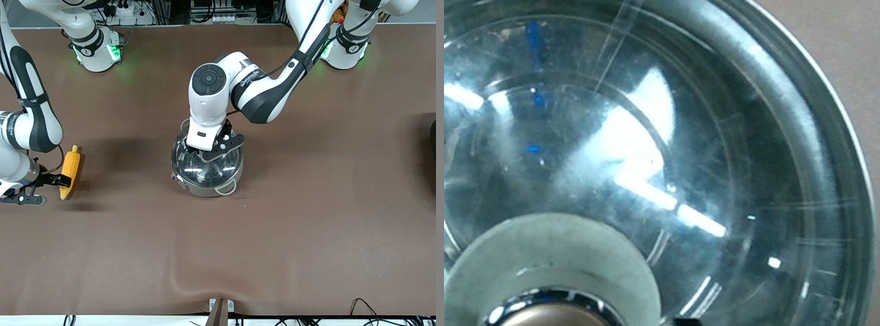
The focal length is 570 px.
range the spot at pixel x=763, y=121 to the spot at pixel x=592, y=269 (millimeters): 88
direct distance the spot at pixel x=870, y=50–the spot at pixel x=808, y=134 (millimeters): 175
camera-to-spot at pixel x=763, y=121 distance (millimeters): 213
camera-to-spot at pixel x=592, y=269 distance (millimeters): 161
